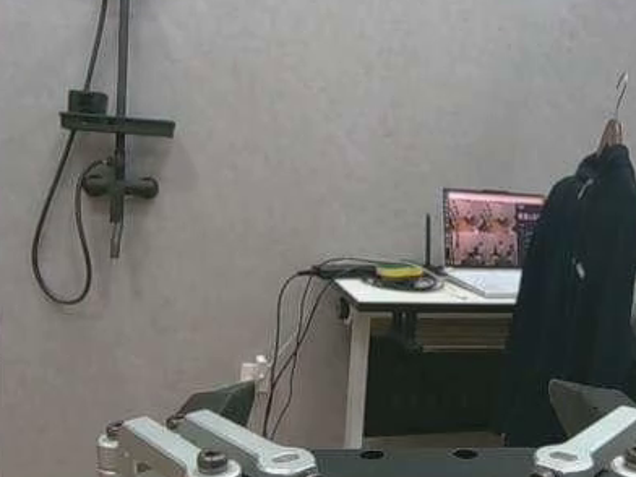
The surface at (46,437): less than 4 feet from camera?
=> No
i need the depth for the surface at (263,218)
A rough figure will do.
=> It's about 6 feet away.
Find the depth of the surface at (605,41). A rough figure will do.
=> I'd say 7 feet.
